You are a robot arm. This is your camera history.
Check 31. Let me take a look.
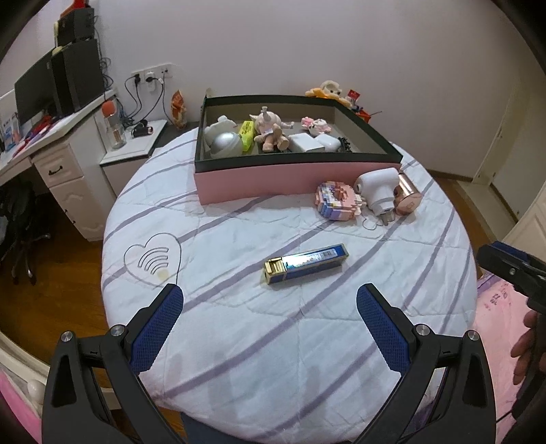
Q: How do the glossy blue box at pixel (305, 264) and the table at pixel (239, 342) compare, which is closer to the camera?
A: The table is the nearer one.
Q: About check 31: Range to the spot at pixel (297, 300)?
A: I'd estimate 17.5 cm.
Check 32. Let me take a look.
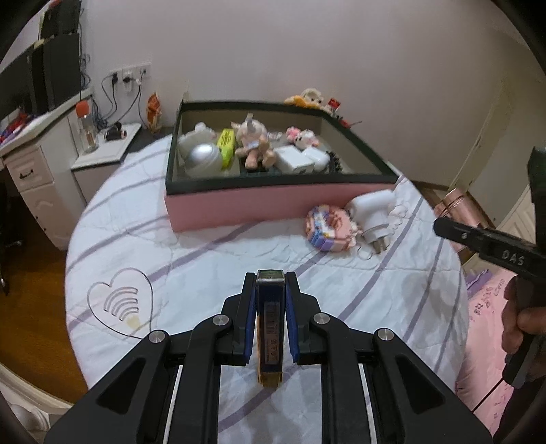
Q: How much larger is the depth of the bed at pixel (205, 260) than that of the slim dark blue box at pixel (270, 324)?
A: by 7.8 cm
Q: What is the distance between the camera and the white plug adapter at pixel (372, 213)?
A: I'd estimate 21.6 cm.
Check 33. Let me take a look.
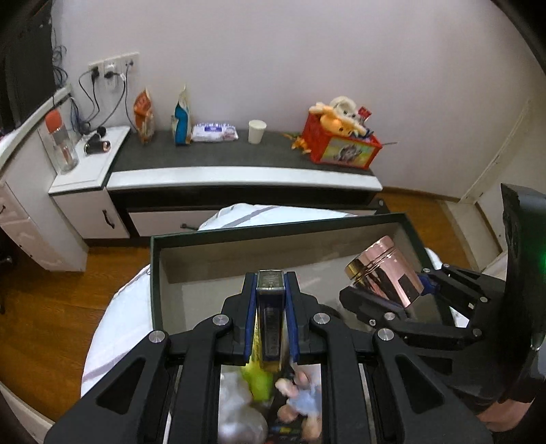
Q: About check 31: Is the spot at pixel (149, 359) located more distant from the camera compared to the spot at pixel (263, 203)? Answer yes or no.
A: no
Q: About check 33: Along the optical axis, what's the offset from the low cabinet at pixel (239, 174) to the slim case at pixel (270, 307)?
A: Around -63.2 cm, I think.
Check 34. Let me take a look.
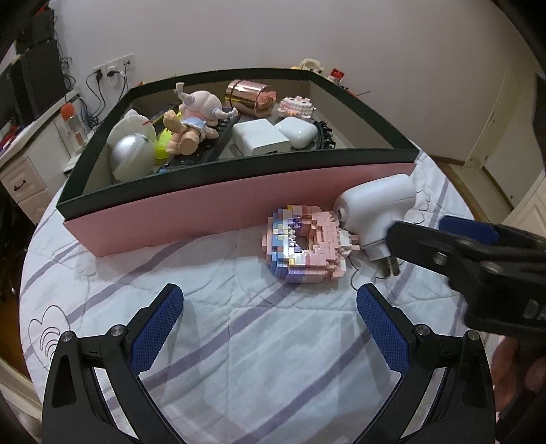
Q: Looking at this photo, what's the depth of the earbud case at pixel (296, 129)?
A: It's about 19.9 cm away.
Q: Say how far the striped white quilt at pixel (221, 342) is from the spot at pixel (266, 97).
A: Straight line: 25.8 cm.
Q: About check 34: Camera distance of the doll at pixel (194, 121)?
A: Roughly 15.4 cm.
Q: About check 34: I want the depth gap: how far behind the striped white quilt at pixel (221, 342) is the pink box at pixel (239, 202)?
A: 2.4 cm.
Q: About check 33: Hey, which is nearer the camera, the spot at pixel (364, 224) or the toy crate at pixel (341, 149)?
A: That would be the spot at pixel (364, 224).
